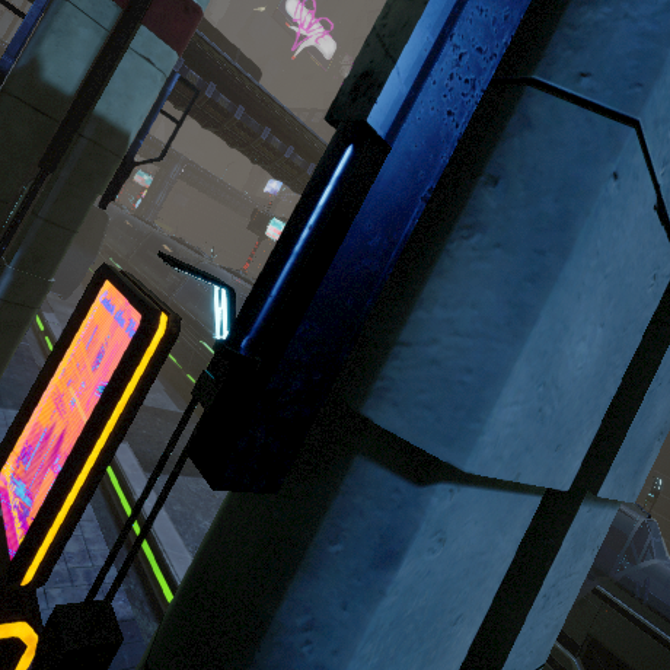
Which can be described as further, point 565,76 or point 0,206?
point 0,206

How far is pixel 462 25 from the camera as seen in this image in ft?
3.18

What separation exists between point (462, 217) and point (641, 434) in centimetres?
155

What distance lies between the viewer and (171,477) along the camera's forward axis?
4212mm

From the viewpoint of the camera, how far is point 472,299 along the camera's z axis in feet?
3.44

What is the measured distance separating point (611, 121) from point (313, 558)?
4.06ft

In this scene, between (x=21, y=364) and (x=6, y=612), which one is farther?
(x=21, y=364)

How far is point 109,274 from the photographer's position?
22.6ft

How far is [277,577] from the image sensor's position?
1.19m

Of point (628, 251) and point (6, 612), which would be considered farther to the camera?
point (6, 612)

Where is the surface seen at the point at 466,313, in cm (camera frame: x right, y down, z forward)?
(31, -5, 105)

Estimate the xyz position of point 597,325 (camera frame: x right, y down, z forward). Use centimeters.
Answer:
(74, -3, 124)

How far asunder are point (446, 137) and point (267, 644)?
4.15 ft

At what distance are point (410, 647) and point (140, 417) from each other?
18.7 metres

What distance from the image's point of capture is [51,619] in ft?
14.5

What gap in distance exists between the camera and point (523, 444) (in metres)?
1.19

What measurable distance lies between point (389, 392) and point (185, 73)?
62.8ft

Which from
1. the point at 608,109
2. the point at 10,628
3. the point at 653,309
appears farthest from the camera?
the point at 10,628

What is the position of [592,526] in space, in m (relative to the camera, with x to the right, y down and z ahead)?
(1.20, 0.88, 2.12)

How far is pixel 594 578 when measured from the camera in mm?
10123

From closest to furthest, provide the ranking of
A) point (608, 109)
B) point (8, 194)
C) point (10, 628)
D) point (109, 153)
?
point (608, 109)
point (10, 628)
point (8, 194)
point (109, 153)

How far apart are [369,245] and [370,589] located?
0.79 m

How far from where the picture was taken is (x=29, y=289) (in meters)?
10.0
